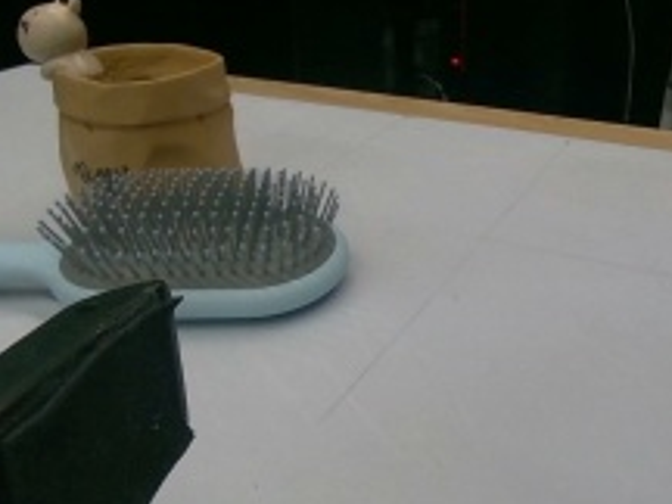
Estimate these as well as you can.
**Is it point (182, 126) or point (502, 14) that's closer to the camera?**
point (182, 126)

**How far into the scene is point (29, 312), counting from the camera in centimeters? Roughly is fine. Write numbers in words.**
thirty centimetres

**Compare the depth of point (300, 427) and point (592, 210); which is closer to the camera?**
point (300, 427)

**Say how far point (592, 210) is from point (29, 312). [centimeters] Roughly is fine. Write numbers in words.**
twenty-six centimetres

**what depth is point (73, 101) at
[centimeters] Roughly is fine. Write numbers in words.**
thirty-two centimetres

